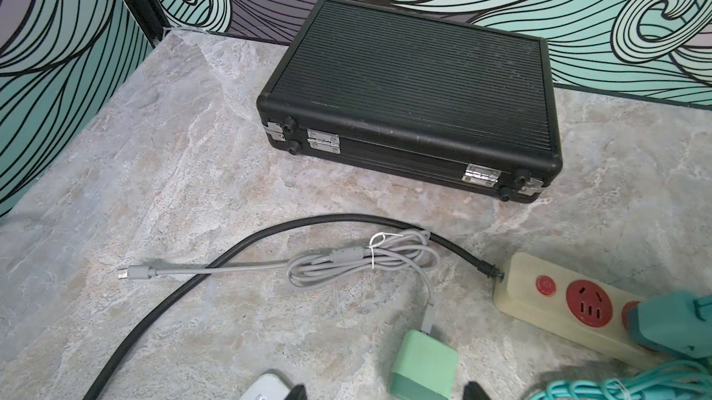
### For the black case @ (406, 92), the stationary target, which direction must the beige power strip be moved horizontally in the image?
Left.

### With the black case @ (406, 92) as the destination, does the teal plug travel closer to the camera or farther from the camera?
Farther.

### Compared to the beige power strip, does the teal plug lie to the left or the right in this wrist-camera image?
Right.

